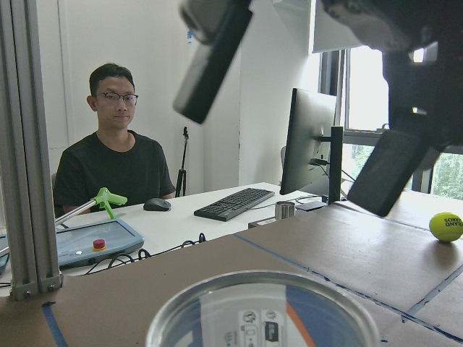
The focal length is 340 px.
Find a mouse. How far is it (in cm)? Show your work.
Position in the image: (156, 204)
Edges: (144, 204), (170, 204)
Span in the image = 170 - 144 = 26 px
Physical span ~ 9.9 cm
Distance from the camera = focal length * physical span / span in the image = 340 * 9.9 / 26 = 129.5 cm
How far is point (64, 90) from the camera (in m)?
2.266
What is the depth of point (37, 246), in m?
0.500
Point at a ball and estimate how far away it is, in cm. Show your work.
Position in the image: (445, 224)
Edges: (445, 212), (445, 241)
Span in the image = 241 - 212 = 29 px
Physical span ~ 6.4 cm
Distance from the camera = focal length * physical span / span in the image = 340 * 6.4 / 29 = 75.0 cm
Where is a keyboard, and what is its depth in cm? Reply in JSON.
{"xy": [235, 204], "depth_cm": 134.0}
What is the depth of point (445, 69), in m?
0.224
